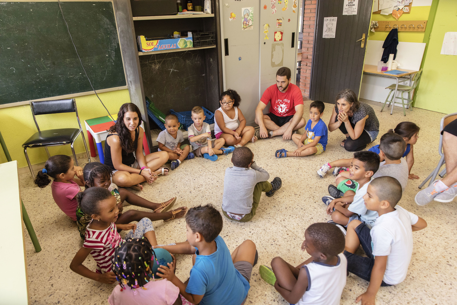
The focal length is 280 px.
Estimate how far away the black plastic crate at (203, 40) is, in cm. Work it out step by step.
Endpoints: (192, 40), (215, 37)
Real size ~ 27.7 cm
Size in pixels = sqrt((215 - 192)**2 + (40 - 37)**2) = 23 px
Distance = focal length * real size / size in pixels = 280 * 27.7 / 23 = 337.2 cm
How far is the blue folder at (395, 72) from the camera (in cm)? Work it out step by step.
Endpoints: (383, 73), (407, 72)
Real size ~ 37.3 cm
Size in pixels = sqrt((407 - 383)**2 + (73 - 72)**2) = 24 px
Distance = focal length * real size / size in pixels = 280 * 37.3 / 24 = 435.2 cm
